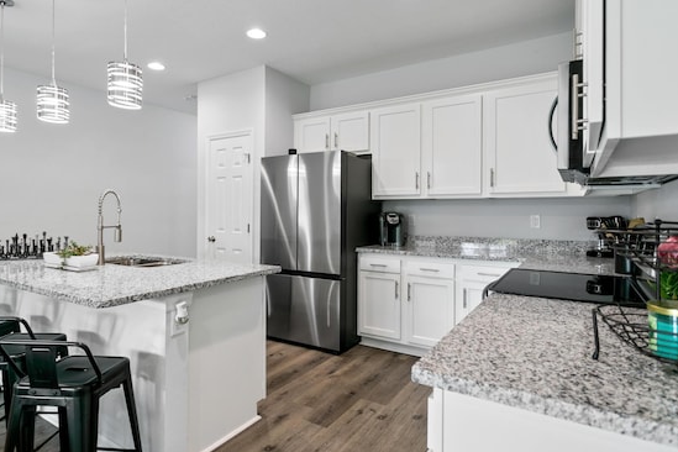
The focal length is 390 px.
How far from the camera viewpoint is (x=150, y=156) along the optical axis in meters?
5.40

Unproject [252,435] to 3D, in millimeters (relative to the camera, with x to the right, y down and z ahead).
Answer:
(-484, 1166, 2165)

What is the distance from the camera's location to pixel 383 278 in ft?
11.7

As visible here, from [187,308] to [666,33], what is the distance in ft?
6.04

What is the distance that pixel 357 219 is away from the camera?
3.68 meters

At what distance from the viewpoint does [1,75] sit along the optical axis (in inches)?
145

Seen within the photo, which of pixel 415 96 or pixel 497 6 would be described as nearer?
pixel 497 6

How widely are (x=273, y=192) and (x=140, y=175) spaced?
101 inches

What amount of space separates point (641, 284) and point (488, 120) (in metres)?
1.96

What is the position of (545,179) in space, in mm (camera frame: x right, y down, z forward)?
(1620, -366, 3153)

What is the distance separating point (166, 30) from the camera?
3.16 m

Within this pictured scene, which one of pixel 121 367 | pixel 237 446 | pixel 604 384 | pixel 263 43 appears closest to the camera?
pixel 604 384

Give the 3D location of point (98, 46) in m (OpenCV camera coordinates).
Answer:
(-2.20, -1.64, 3.45)

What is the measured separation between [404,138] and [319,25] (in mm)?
1250

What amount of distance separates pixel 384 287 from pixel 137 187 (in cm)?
376

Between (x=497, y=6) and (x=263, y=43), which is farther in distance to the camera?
(x=263, y=43)

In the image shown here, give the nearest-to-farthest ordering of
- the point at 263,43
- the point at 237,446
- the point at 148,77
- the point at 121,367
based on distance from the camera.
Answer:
the point at 121,367 < the point at 237,446 < the point at 263,43 < the point at 148,77

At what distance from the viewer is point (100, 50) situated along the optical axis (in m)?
3.54

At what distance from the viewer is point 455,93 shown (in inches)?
136

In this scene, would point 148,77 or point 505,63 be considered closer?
point 505,63

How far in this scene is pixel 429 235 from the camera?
394 centimetres

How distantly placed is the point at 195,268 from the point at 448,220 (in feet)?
8.21

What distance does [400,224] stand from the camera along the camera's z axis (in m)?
3.85
